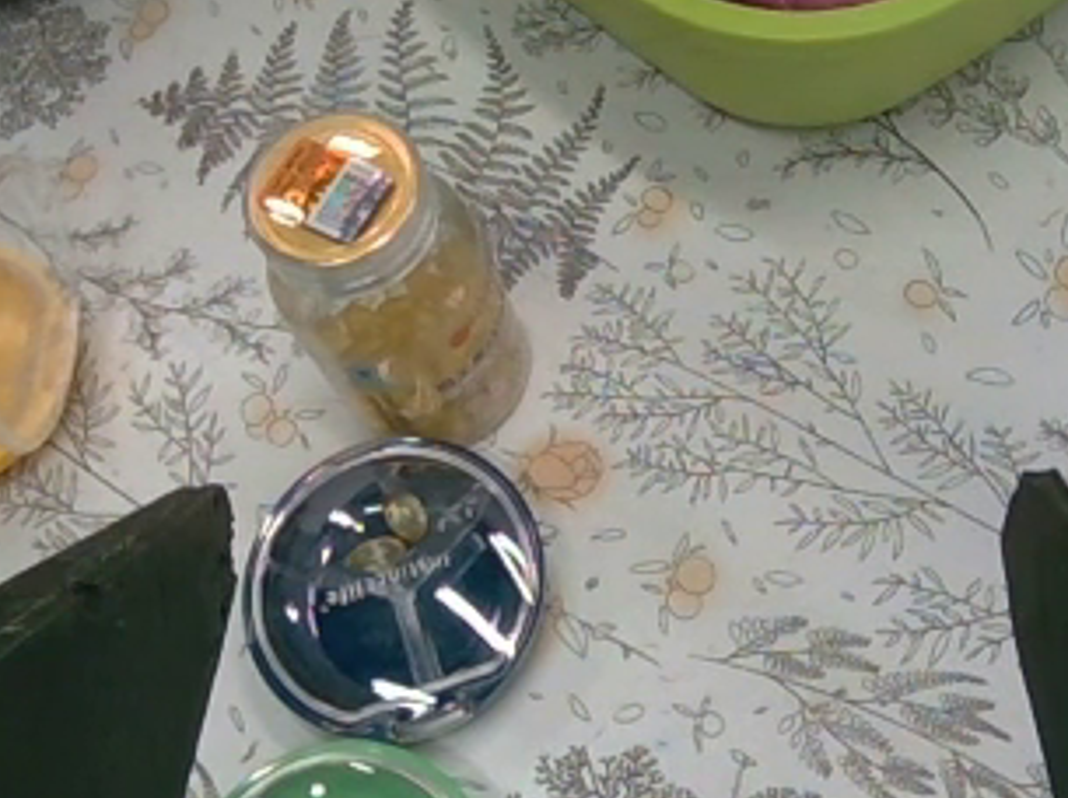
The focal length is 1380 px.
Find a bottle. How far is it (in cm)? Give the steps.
Position in the image: (393, 299)
Opposite edges: (301, 344), (479, 220)
Apparent size = sqrt((479 - 301)^2 + (344 - 220)^2) = 217 px
True size: about 4.9 cm
Depth = focal length * true size / apparent size = 1380 * 4.9 / 217 = 31.2 cm
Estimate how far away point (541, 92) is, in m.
0.411
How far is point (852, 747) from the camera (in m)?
0.322
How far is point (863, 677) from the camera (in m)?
0.328
